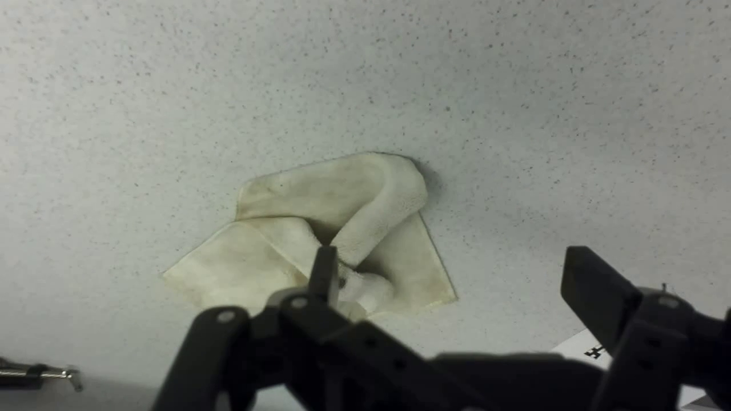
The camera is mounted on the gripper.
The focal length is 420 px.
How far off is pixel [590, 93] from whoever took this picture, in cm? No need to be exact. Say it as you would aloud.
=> twenty-six centimetres
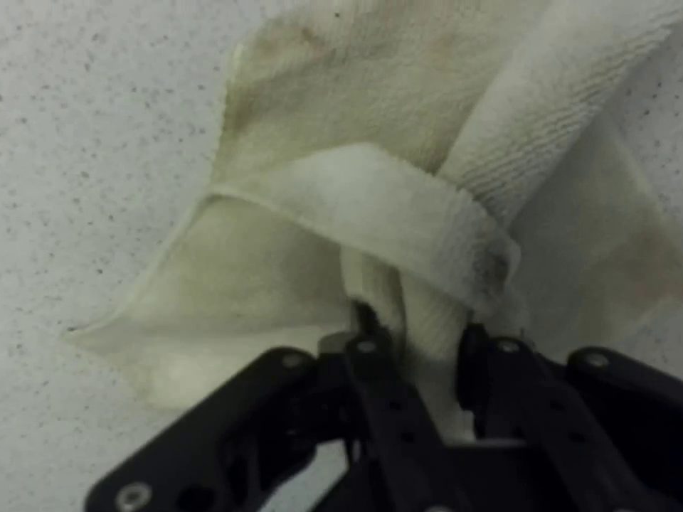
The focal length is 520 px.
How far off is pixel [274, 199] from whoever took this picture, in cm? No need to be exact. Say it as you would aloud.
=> seventeen centimetres
